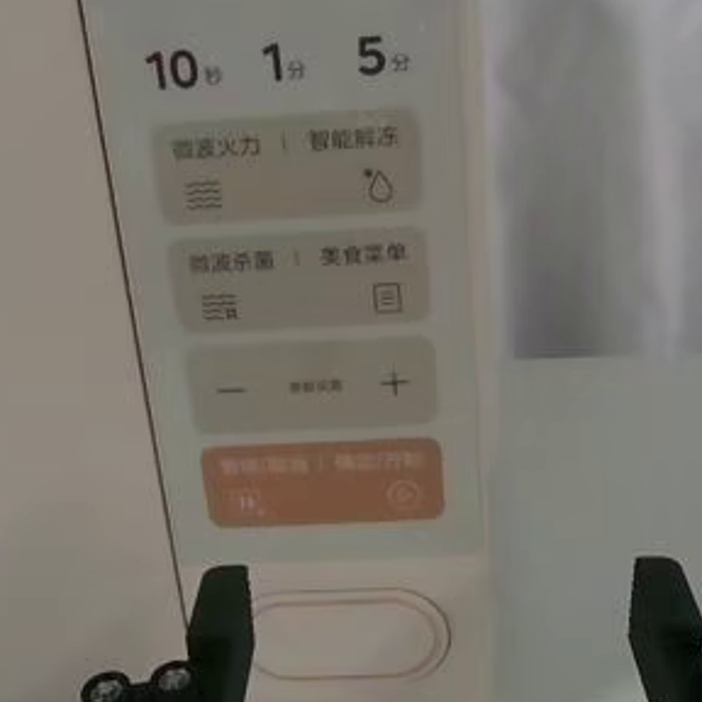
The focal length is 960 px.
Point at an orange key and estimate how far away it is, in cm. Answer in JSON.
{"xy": [318, 481], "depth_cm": 23.5}
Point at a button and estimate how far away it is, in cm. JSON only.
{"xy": [340, 639], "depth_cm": 25.1}
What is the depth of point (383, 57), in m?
0.202
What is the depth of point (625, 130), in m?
0.544
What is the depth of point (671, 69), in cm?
53.1
